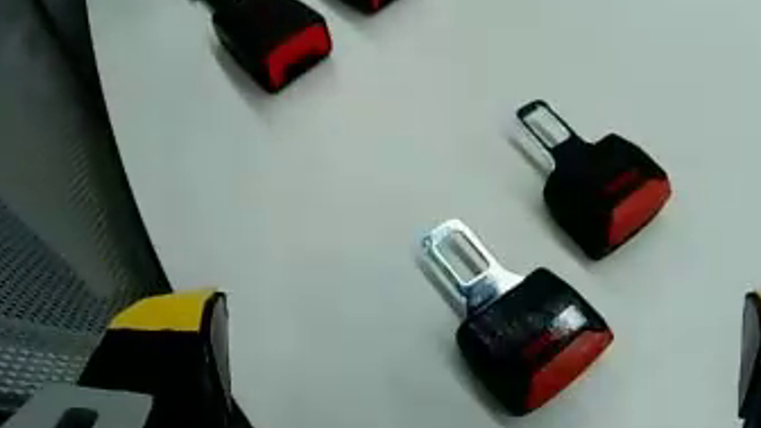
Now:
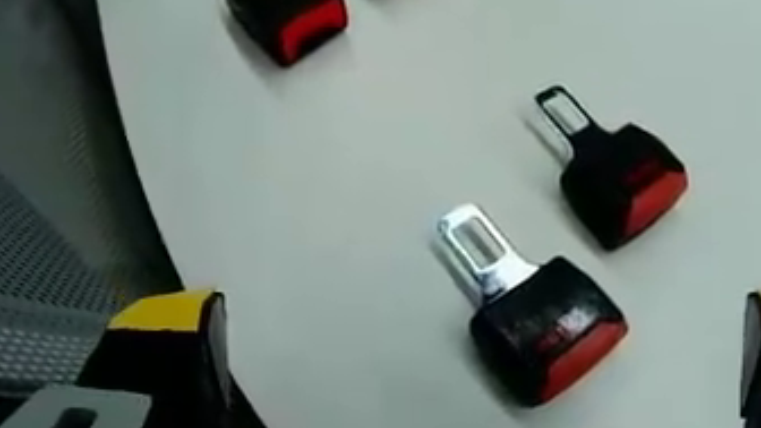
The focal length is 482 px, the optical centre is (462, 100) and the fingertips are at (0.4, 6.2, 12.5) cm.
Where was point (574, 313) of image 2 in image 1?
[558, 323]
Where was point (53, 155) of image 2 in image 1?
[53, 186]
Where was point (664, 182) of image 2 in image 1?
[646, 190]
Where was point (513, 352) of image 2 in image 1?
[499, 362]
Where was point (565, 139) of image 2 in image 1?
[546, 151]
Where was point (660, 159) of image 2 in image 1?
[641, 168]
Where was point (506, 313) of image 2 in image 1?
[490, 324]
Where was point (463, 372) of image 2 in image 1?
[452, 382]
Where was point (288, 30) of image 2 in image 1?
[274, 57]
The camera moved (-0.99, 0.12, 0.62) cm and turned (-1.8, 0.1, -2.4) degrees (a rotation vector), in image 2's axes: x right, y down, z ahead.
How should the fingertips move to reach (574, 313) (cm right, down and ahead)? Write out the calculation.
In image 1: (558, 323)
Lens distortion: too large to triangulate
Estimated depth ≈ 17.4 cm
Right of the camera ≈ 4.4 cm
Down from the camera ≈ 8.4 cm
From the fingertips = (right, down, depth) - fingertips = (4.4, 8.4, 17.4) - (0.4, 6.2, 12.5) = (4.0, 2.2, 4.9) cm
Is that point where the fingertips would close? no
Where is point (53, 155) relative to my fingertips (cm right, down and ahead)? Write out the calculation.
In image 1: (53, 186)
Lens distortion: too large to triangulate
Estimated depth ≈ 19.6 cm
Right of the camera ≈ -23.0 cm
Down from the camera ≈ 3.0 cm
From the fingertips = (right, down, depth) - fingertips = (-23.0, 3.0, 19.6) - (0.4, 6.2, 12.5) = (-23.4, -3.2, 7.1) cm
Is that point where the fingertips would close? no
